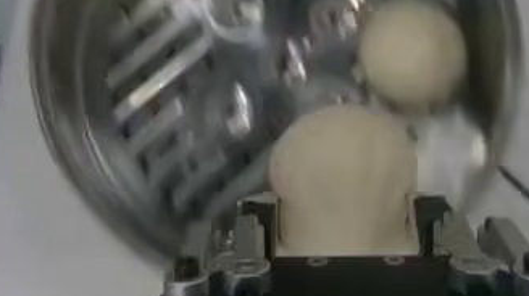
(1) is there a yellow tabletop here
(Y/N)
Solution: N.
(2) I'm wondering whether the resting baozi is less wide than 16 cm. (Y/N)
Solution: Y.
